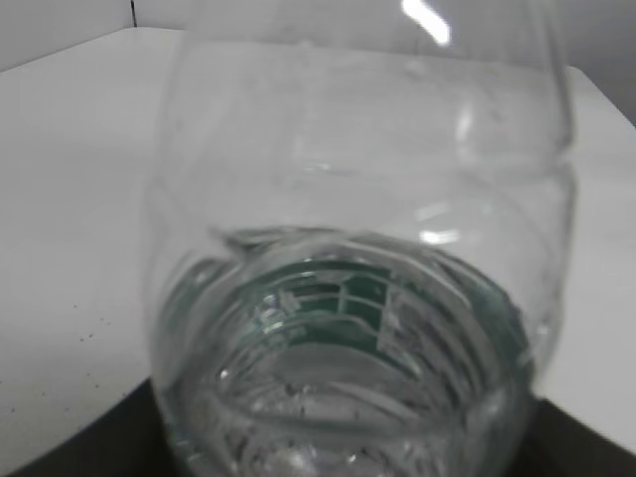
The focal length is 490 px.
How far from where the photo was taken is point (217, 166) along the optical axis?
1.072 feet

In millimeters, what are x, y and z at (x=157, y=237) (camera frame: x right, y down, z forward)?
(-84, 8, 255)

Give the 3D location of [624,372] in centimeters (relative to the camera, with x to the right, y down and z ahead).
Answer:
(12.1, 5.9, 19.4)

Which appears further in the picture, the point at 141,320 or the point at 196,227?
the point at 196,227

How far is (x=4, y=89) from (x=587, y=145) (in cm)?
49.1

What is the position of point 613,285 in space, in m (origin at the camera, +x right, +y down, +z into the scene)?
(0.144, 0.031, 0.241)

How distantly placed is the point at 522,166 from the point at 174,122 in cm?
26.4

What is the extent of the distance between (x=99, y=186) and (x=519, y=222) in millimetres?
250

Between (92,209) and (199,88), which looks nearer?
(92,209)

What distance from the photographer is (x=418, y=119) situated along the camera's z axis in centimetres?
41.4

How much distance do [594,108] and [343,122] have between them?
0.833ft

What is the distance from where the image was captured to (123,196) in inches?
11.36

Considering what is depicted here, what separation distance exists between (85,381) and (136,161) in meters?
0.182

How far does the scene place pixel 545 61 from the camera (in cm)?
55.5

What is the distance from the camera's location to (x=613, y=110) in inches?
18.30

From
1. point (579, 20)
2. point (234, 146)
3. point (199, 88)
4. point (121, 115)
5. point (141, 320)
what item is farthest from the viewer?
point (579, 20)

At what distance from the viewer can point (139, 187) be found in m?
0.299

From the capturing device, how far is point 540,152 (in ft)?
1.217

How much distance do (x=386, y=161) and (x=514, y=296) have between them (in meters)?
0.147

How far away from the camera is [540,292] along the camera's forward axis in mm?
237

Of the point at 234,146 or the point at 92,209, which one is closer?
the point at 92,209

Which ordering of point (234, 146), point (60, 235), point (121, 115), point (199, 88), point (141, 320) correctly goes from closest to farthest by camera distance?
point (141, 320)
point (60, 235)
point (234, 146)
point (121, 115)
point (199, 88)

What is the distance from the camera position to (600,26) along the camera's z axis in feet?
1.806
